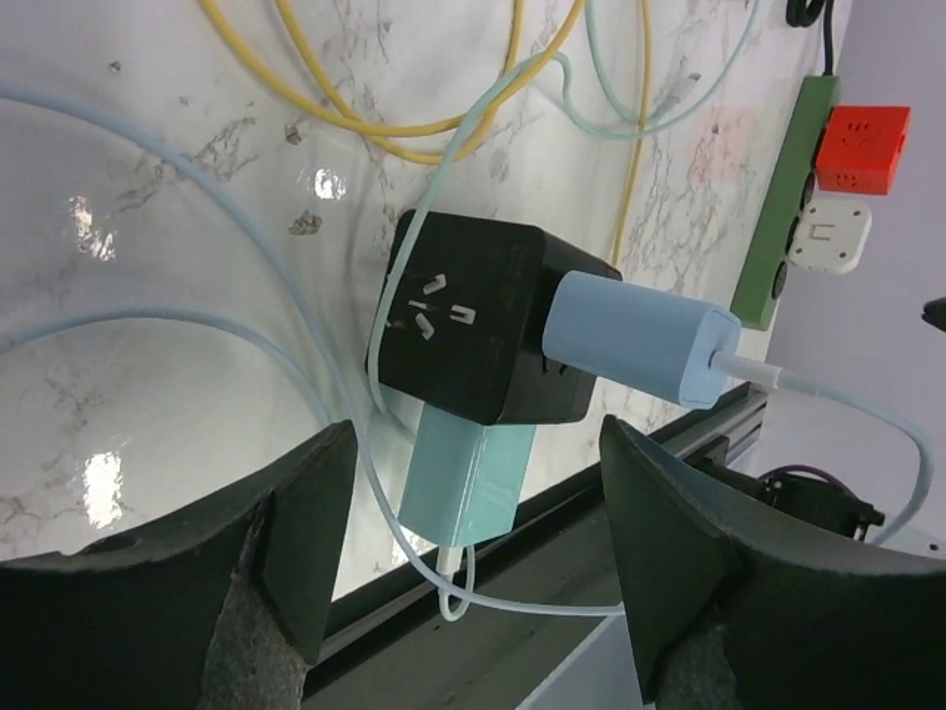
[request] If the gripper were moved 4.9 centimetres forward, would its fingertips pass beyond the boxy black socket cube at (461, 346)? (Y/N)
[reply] Y.
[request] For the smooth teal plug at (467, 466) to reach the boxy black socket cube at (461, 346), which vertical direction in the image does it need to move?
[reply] Up.
